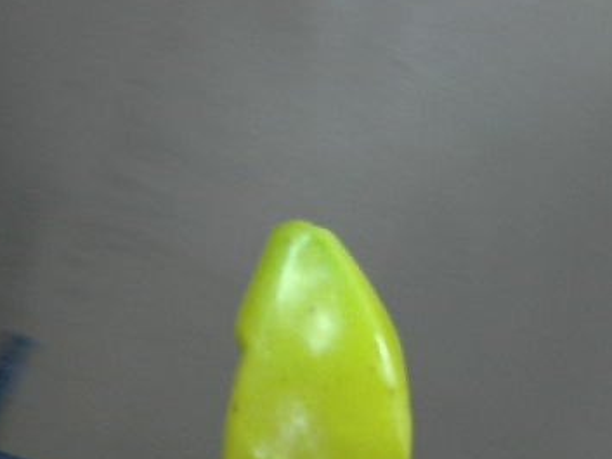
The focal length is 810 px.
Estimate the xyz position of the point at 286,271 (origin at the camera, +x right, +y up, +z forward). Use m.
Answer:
(-0.003, -0.007, 0.137)

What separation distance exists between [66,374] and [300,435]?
0.456 ft

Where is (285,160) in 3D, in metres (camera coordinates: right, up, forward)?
(-0.008, 0.026, 0.298)

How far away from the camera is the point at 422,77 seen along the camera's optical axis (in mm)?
342

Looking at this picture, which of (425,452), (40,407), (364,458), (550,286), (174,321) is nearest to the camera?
(364,458)

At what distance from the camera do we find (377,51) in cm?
32.9

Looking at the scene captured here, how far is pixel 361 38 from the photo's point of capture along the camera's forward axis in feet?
1.068

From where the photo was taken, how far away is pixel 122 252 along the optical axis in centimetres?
25.8

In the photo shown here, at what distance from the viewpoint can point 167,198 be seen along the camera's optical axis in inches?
10.62

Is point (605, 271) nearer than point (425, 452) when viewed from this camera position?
No

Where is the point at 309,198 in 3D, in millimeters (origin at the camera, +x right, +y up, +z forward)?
(1, 12, 302)

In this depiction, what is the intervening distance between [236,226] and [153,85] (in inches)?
2.22

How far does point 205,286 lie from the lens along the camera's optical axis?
0.273 metres

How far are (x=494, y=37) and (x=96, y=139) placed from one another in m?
0.199

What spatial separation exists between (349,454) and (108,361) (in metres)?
0.144

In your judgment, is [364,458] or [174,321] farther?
[174,321]

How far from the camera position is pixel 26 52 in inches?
9.78

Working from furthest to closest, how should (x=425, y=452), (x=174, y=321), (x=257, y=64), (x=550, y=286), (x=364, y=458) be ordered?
(x=550, y=286) → (x=425, y=452) → (x=257, y=64) → (x=174, y=321) → (x=364, y=458)

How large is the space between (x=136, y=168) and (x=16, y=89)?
0.045m

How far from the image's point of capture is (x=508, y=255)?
35.7 centimetres

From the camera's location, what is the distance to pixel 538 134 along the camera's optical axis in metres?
0.378

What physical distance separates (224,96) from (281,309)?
0.549 feet

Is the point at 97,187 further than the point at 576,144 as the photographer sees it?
No
